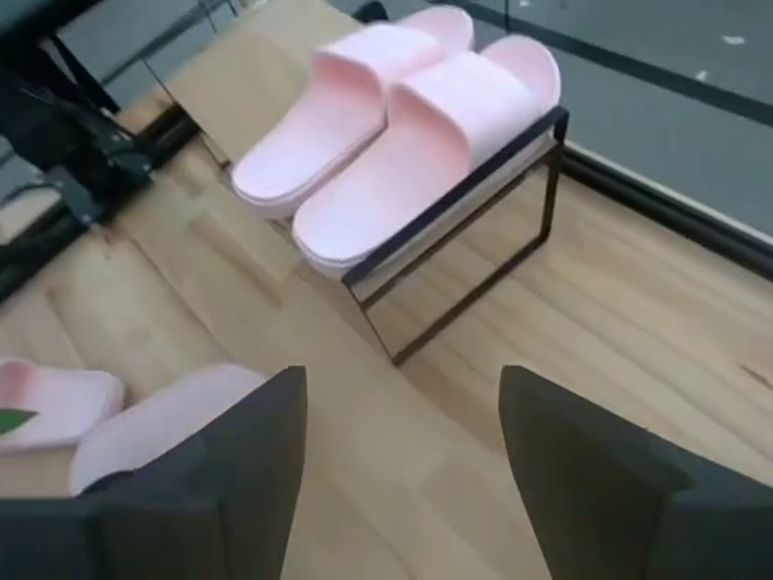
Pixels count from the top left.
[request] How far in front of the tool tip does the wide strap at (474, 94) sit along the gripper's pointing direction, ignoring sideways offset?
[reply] Roughly 299 mm
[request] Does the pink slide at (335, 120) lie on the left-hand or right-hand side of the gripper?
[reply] Left
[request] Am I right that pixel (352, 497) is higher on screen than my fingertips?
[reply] No
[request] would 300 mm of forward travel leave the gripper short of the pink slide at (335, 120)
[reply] Yes
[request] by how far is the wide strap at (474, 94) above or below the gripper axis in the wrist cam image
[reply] 58 mm up
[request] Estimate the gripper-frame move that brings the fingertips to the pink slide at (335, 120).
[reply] 33 mm to the left, 38 mm up, 366 mm forward
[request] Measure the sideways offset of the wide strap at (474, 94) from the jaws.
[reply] 69 mm to the right
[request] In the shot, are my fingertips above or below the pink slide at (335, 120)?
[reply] Below
